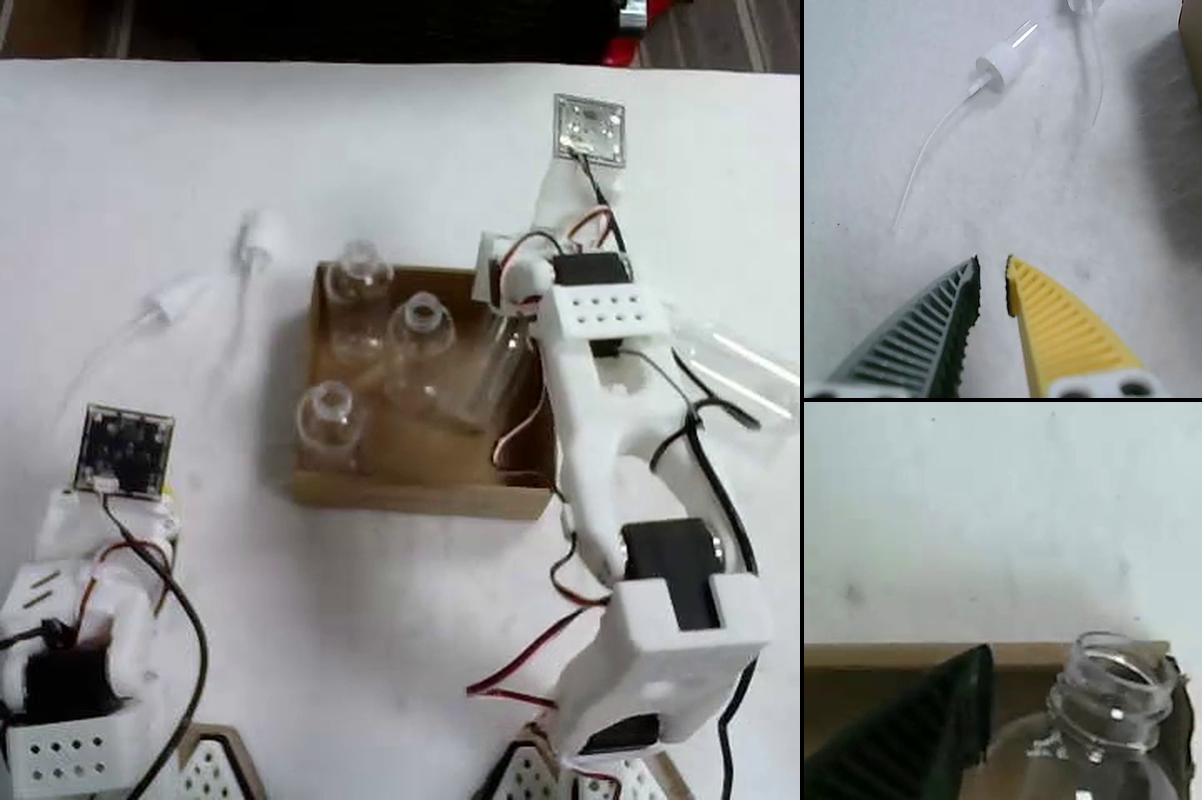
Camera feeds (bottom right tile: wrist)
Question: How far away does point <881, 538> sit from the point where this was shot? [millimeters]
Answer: 209

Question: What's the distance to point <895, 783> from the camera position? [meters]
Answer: 0.104

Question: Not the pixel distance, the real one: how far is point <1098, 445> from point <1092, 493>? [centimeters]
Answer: 1.4

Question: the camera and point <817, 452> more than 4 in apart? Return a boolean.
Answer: True

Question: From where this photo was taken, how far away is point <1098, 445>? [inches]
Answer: 7.9

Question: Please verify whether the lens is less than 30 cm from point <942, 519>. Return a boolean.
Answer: True

